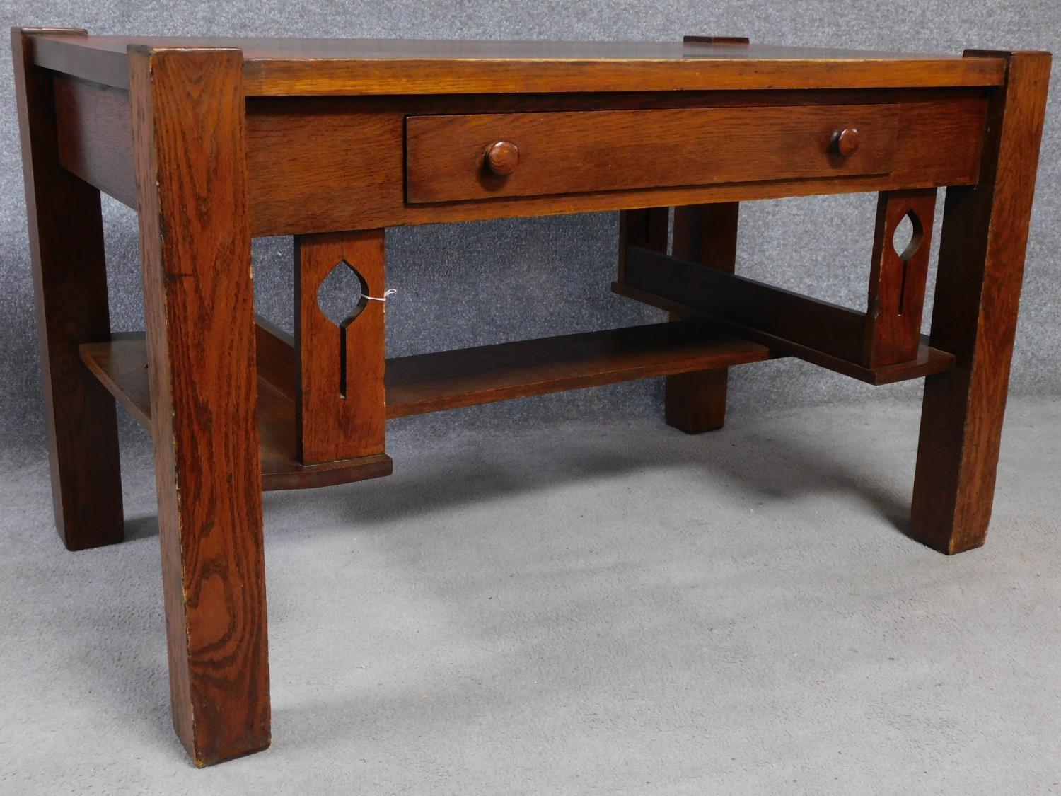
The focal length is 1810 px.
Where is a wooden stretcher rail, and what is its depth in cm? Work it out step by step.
Position in the image: (441, 379)
Edges: (127, 405), (774, 352)
Size in pixels = sqrt((774 - 127)^2 + (405 - 352)^2) = 649 px
True size ≈ 95.9 cm
Distance from the camera = focal length * true size / size in pixels = 1810 * 95.9 / 649 = 267.5 cm
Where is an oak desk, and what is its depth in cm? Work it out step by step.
Position in the image: (451, 170)
Edges: (42, 326), (1030, 185)
Size in pixels = sqrt((1030 - 42)^2 + (326 - 185)^2) = 998 px
True size ≈ 132.8 cm
Distance from the camera = focal length * true size / size in pixels = 1810 * 132.8 / 998 = 240.8 cm
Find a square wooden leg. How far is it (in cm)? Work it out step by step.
Position in the image: (204, 393)
Edges: (182, 53), (225, 759)
Size in pixels = sqrt((225 - 182)^2 + (759 - 53)^2) = 707 px
True size ≈ 84.7 cm
Distance from the camera = focal length * true size / size in pixels = 1810 * 84.7 / 707 = 216.8 cm
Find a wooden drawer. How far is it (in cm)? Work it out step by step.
Position in the image: (639, 148)
Edges: (405, 160), (897, 131)
Size in pixels = sqrt((897 - 405)^2 + (160 - 131)^2) = 493 px
True size ≈ 65.4 cm
Distance from the camera = focal length * true size / size in pixels = 1810 * 65.4 / 493 = 240.1 cm
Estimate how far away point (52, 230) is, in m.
2.698
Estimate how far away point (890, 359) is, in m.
2.755
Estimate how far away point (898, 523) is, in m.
3.048
